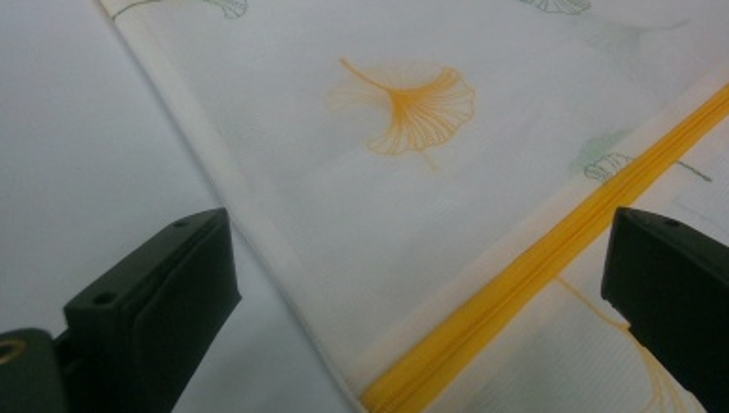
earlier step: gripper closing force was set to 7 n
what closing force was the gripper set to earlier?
it was set to 7 n.
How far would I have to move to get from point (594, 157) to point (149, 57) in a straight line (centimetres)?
19.2 cm
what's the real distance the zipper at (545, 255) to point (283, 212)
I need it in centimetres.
9.4 cm
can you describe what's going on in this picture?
a pale, thin-looking item printed with fan-shaped leaves lies on a plain light surface, with a yellow-orange strip running diagonally across it. two dark gripper fingers reach in from the left and right edges, and nothing is held between them.
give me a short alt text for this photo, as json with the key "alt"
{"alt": "dark gripper fingers over a pale leaf-printed item with a yellow-orange zipper"}
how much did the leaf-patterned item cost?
can't tell from the photo
